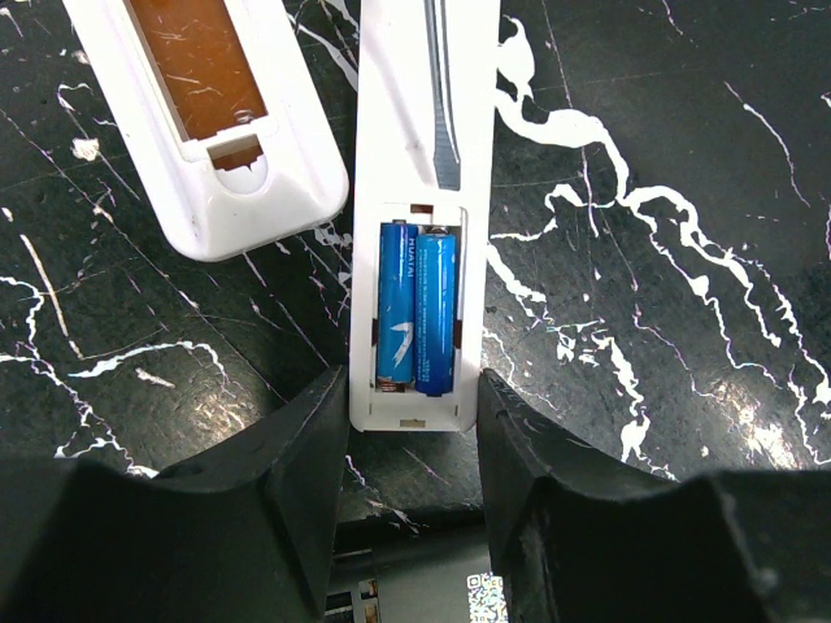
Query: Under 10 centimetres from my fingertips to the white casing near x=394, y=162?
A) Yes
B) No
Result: A
